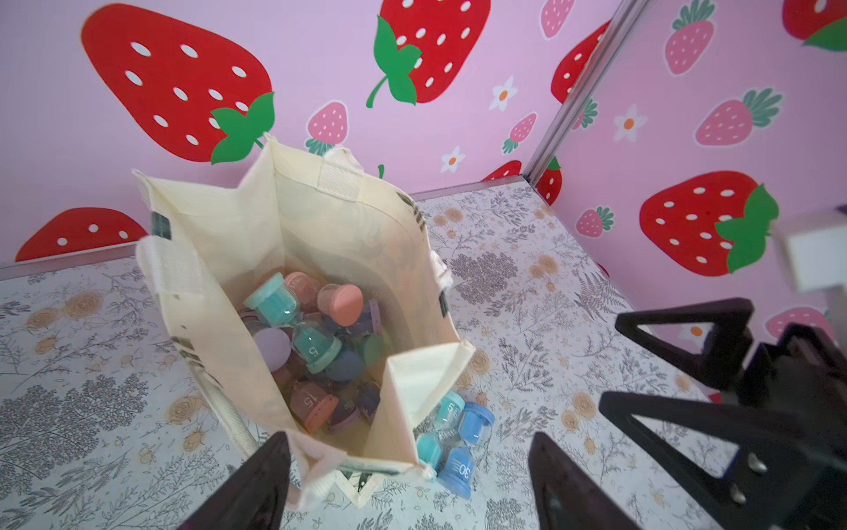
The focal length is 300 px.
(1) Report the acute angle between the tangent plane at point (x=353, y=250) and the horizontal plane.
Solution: 83°
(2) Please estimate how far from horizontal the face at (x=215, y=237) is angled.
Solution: 89°
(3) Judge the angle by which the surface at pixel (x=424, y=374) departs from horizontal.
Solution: 71°
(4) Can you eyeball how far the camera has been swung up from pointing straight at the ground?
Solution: 38°
